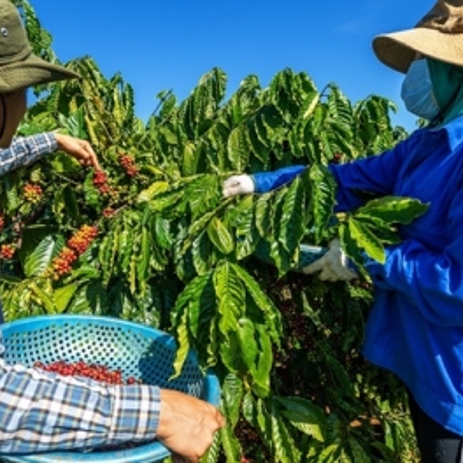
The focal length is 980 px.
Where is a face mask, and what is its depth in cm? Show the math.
Location: (420, 92)
Edge pixels: (414, 60), (425, 118)
Size in the image = sqrt((425 - 414)**2 + (118 - 60)**2) = 59 px
Physical size ~ 12.9 cm
Distance from the camera = focal length * physical size / size in the image = 980 * 12.9 / 59 = 214.3 cm
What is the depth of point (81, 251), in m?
2.580
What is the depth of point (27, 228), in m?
2.788
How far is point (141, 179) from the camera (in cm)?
270.2
